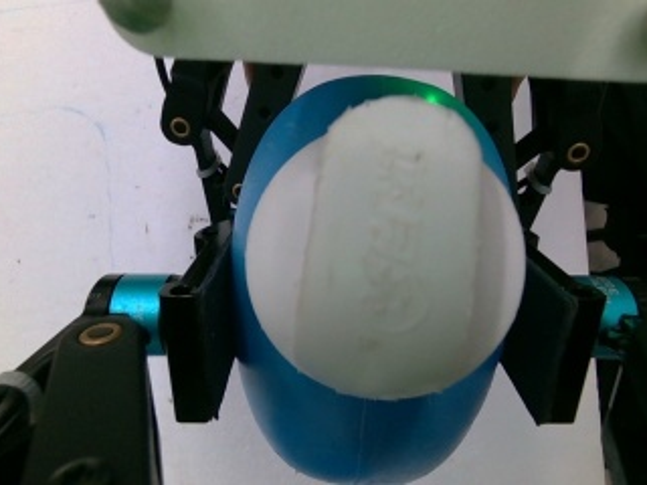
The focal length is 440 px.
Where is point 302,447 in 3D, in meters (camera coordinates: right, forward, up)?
(-0.004, 0.088, -0.041)

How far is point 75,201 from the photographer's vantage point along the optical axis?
11.49 inches

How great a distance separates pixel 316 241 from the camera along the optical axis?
0.204 ft

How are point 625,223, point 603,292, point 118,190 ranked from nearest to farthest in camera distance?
1. point 603,292
2. point 118,190
3. point 625,223

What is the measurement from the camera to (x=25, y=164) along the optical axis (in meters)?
0.295

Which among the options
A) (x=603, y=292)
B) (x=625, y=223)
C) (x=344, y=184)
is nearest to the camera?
(x=344, y=184)

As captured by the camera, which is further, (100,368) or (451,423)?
(451,423)

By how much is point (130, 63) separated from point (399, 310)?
0.298 meters

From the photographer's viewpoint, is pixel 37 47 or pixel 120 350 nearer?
pixel 120 350

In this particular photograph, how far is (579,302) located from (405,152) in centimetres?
4.2

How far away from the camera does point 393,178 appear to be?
61mm

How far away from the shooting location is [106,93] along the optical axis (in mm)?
292

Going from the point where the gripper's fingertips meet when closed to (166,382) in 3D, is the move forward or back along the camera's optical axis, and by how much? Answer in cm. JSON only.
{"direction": "forward", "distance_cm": 17.1}

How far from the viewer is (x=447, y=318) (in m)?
0.063

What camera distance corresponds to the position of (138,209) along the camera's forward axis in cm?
28.8

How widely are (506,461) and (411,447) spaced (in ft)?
0.737

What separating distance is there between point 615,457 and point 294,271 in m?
0.061

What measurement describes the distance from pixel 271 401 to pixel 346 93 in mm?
62

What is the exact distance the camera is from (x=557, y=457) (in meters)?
0.264

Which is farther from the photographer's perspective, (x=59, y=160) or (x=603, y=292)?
(x=59, y=160)

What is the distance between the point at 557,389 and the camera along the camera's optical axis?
3.13 inches

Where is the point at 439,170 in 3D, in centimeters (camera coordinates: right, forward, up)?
(1.6, 6.1, 1.0)

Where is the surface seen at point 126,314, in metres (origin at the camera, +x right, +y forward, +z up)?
(-0.035, 0.079, -0.013)

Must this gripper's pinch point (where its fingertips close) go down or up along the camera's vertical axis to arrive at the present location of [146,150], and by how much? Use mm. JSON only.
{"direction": "up", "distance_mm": 68}

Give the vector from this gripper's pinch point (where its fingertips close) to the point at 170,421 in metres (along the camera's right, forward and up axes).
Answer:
(-0.108, 0.169, -0.108)

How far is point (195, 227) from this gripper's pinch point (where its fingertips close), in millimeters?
195

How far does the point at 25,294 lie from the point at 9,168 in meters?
0.086
